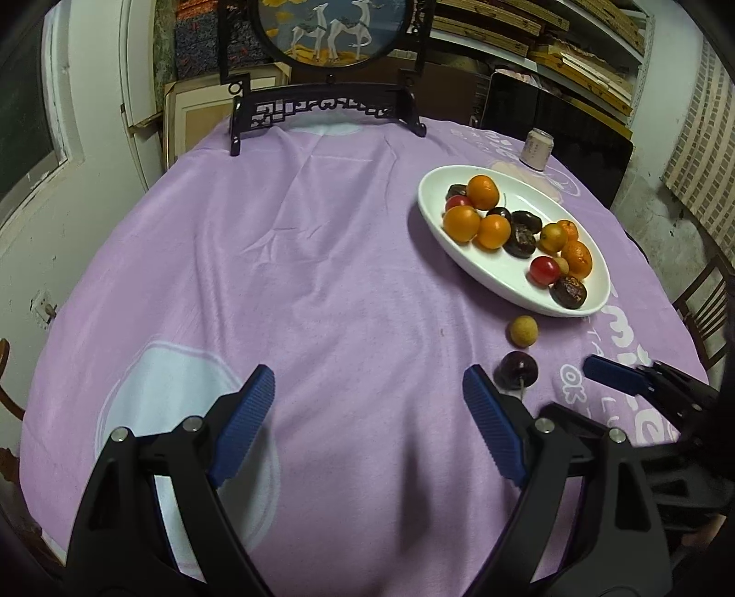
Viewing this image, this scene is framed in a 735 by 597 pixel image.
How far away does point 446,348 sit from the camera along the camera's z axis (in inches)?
7.88

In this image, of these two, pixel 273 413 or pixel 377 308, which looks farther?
pixel 377 308

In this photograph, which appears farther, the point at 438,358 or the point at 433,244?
the point at 433,244

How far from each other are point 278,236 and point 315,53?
1.263 ft

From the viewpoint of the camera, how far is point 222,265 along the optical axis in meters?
0.227

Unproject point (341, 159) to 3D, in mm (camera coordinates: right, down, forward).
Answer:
(-39, -199, 390)

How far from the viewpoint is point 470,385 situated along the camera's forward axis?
11.0 centimetres

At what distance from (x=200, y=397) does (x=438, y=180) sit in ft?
1.081

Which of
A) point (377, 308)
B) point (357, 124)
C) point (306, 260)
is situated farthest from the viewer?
point (357, 124)

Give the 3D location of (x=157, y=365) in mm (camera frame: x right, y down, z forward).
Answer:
(-147, 52, 153)

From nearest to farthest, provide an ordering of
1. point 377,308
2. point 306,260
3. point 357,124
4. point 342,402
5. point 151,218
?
point 342,402 → point 377,308 → point 306,260 → point 151,218 → point 357,124

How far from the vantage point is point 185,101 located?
2.888ft

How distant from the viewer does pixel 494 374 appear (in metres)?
0.190

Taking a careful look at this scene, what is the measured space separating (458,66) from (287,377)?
1382 millimetres

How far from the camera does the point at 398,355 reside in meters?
0.192

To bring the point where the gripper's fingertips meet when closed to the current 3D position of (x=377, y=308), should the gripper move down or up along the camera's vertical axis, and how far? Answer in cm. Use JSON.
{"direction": "up", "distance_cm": 2.2}

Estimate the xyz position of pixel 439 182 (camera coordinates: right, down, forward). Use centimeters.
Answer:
(8.9, -13.4, 32.1)

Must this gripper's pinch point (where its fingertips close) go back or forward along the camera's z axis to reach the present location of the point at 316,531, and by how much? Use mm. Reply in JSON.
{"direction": "back", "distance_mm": 20}

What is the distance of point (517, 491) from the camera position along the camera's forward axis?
0.131 meters

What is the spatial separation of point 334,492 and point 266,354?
0.327 feet

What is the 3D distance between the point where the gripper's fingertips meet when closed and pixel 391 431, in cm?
5.9

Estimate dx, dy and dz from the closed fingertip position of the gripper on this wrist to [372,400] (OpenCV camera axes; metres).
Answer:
(0.003, 0.033, 0.038)

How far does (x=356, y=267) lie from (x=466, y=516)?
8.15 inches

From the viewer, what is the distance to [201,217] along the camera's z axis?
269mm

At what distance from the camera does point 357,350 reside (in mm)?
190

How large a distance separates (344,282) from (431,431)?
0.131 metres

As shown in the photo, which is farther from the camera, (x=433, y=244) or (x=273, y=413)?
(x=433, y=244)
